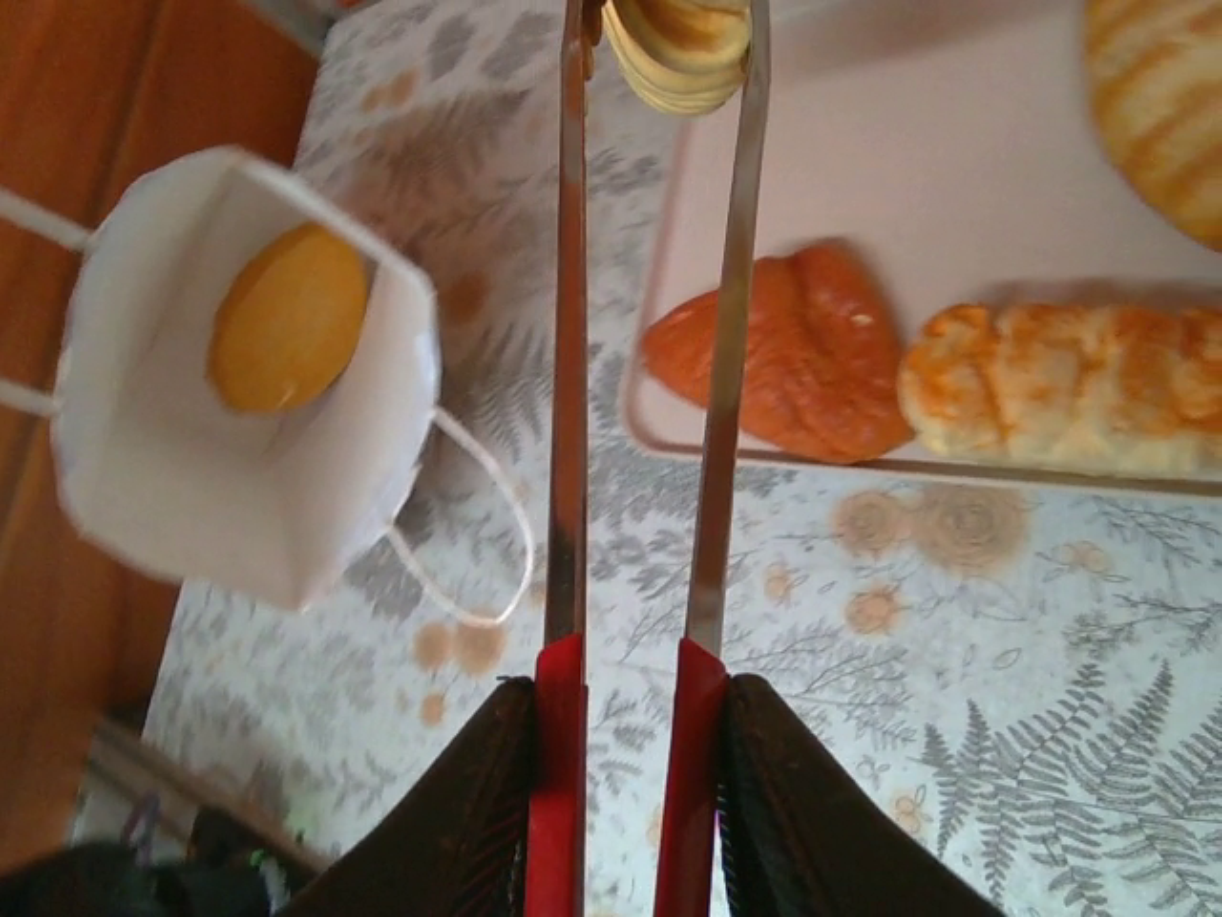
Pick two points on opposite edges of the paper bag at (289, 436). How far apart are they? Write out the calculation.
True size ~ 19.9 cm
Edge pixels: (182, 580), (415, 268)
Size in pixels = sqrt((415 - 182)**2 + (580 - 268)**2) = 389 px
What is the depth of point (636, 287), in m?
0.438
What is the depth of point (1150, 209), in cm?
29.2
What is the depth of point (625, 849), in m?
0.360
